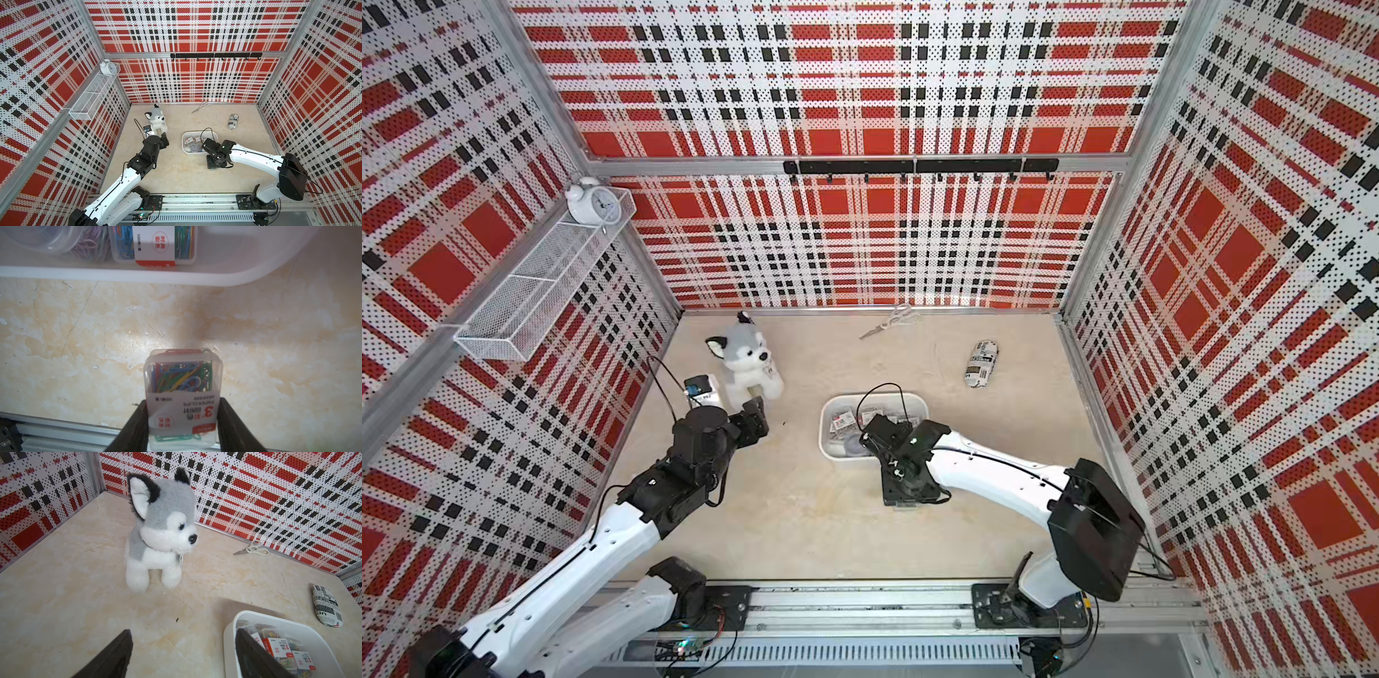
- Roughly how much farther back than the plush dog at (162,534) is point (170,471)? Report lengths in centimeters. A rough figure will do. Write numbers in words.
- Twenty-six centimetres.
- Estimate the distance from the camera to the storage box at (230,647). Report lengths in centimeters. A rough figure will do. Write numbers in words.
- Twenty-five centimetres.
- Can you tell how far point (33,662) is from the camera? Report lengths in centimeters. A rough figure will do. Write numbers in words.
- Twenty centimetres.
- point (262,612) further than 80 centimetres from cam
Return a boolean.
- False
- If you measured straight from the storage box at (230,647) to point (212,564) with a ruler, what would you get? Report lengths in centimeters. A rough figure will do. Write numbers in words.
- Twenty-three centimetres.
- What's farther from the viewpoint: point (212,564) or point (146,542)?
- Point (212,564).
